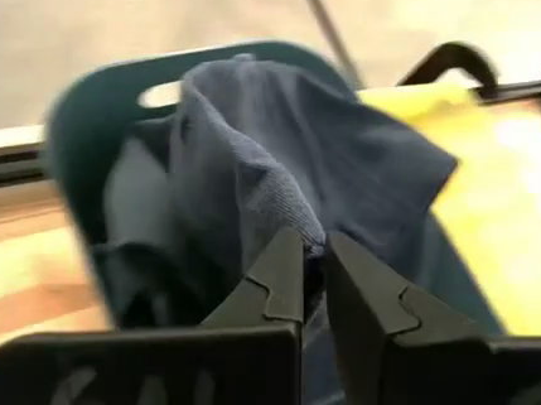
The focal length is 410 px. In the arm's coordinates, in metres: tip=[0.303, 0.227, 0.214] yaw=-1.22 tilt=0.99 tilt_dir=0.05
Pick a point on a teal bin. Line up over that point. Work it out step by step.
Teal bin: pixel (85, 140)
Going straight down, the gripper lands at: (178, 367)
Offset right in the picture ≈ -0.081 m
Offset up in the picture ≈ 0.090 m
Picture right, in the arm's axes = (cos(yaw), sin(yaw)) = (cos(-1.22), sin(-1.22)) = (0.344, -0.939)
Picture up, in the arm's axes = (-sin(yaw), cos(yaw)) = (0.939, 0.344)
Move = offset right × picture right + offset up × picture up = -0.081 × (0.344, -0.939) + 0.090 × (0.939, 0.344) = (0.057, 0.107) m
New position = tip + move = (0.303, 0.227) + (0.057, 0.107) = (0.360, 0.334) m
Distance to move = √(0.057² + 0.107²) = 0.121 m
Lined up to begin with (within 0.02 m)? 0.121 ≥ 0.02, so no
